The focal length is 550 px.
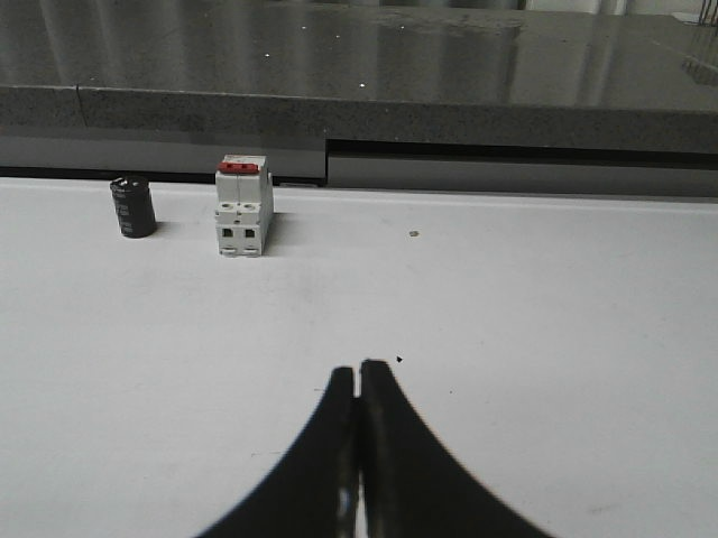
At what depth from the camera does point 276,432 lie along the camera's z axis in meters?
0.311

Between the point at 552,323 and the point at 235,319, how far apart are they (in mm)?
229

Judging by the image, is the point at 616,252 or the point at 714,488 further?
the point at 616,252

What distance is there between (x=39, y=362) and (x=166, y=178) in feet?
0.884

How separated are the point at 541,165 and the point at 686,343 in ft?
0.790

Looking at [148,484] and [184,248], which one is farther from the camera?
[184,248]

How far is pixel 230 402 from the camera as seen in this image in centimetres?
32.7

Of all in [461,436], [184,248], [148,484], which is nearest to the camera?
[148,484]

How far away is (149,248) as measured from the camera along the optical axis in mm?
473

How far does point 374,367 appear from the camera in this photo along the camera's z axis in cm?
10.9

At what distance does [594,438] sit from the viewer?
31.5 centimetres

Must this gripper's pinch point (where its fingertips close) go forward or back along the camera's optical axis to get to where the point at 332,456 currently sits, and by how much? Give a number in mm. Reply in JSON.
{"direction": "back", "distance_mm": 38}

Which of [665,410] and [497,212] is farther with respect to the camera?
[497,212]

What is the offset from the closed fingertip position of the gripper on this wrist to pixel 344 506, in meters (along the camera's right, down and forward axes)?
(-0.004, -0.002, -0.049)

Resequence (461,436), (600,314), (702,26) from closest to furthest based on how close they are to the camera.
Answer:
(461,436), (600,314), (702,26)

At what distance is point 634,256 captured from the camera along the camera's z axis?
485 mm

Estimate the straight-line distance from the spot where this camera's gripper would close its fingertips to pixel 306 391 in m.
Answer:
0.229

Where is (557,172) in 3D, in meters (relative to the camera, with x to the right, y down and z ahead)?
(0.208, -0.087, 0.574)

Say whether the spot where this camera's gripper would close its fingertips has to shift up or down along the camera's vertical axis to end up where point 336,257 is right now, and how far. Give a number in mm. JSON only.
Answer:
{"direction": "up", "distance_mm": 31}

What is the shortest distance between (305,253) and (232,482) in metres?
0.223

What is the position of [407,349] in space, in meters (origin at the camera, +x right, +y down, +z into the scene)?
(0.036, 0.063, 0.374)

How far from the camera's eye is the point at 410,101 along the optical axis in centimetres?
51.9

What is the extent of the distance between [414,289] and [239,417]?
0.173 metres

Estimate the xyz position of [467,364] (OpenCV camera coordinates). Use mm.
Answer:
(73, 71, 363)

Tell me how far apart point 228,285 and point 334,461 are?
0.365m

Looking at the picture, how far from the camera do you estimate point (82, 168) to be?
0.574 meters

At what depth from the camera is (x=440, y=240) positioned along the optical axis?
0.498 meters
